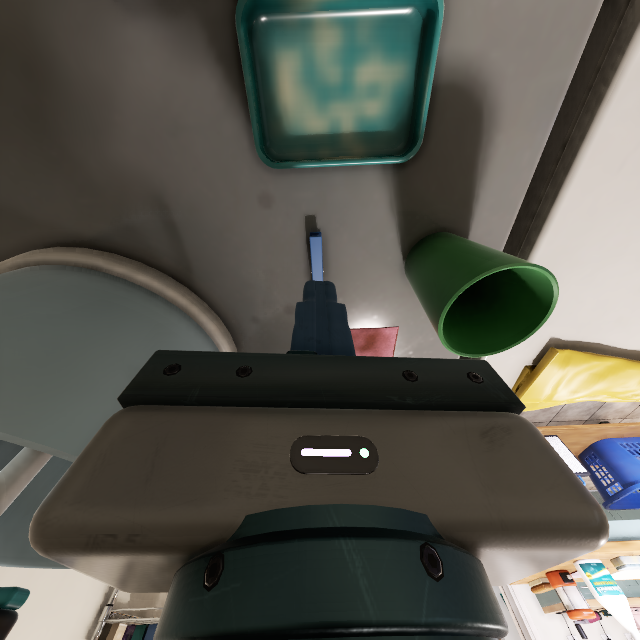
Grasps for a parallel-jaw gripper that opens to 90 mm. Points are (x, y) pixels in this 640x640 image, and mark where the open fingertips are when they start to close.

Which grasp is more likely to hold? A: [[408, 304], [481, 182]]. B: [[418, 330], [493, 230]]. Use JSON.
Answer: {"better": "B", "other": "slips"}

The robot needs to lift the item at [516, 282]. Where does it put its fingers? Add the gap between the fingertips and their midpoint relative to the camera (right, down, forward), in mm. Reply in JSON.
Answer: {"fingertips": [[425, 331], [527, 247]], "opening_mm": 90, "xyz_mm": [118, -20, 185]}

